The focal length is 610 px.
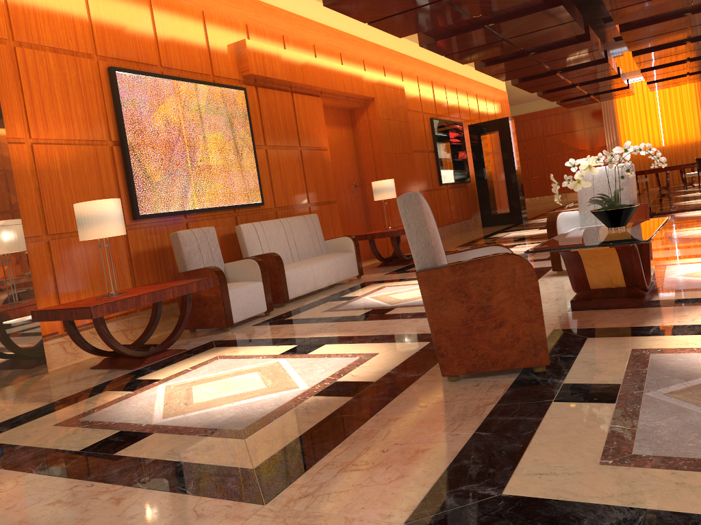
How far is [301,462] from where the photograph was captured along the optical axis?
7.56 feet

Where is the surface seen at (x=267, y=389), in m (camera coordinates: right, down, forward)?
(-0.46, 0.84, 3.37)

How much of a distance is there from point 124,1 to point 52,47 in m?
1.06

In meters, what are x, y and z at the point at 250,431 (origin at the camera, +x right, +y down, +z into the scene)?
(-0.45, 0.87, 2.74)

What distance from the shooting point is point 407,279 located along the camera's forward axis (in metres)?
7.13

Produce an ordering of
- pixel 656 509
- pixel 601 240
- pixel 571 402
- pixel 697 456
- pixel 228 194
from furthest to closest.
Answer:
pixel 228 194 → pixel 601 240 → pixel 571 402 → pixel 697 456 → pixel 656 509

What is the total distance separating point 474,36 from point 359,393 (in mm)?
7692

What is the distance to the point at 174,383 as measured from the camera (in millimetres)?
3824

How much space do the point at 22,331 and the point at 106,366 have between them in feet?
2.30

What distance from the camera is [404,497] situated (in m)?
1.91

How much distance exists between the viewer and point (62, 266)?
5.08 meters

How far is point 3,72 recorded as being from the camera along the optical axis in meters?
4.82

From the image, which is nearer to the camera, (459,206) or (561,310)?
(561,310)

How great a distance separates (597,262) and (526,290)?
4.78ft

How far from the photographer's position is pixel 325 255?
7.55 meters

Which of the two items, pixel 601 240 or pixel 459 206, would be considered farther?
pixel 459 206

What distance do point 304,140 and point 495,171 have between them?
31.4ft

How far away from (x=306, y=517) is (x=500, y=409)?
1.02 meters

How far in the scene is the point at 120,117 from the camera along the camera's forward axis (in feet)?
18.7

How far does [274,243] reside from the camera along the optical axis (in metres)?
7.09

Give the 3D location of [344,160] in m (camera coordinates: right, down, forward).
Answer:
(-0.10, -1.31, 10.24)

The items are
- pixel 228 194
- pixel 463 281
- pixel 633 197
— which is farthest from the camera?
pixel 228 194

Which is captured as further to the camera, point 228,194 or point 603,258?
point 228,194
